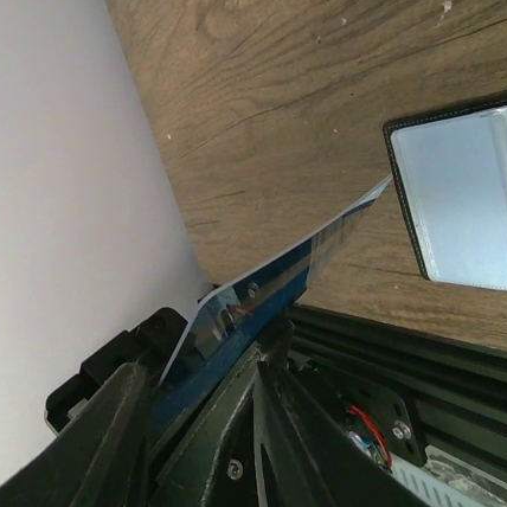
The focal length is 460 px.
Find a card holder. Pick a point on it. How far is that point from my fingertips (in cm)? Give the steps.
Where the fingertips would meet: at (203, 390), depth ≈ 9.5 cm
Card holder: at (483, 167), depth ≈ 23.1 cm
Ahead = object depth - fingertip depth = 23.1 - 9.5 = 13.6 cm
Right of the fingertips ≈ 14.4 cm
Down from the fingertips ≈ -6.3 cm
Total distance = √(ahead² + right² + down²) = √(13.6² + 14.4² + (-6.3)²) = 20.8 cm
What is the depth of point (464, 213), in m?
0.249
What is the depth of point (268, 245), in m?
0.468
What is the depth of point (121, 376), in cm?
8.4
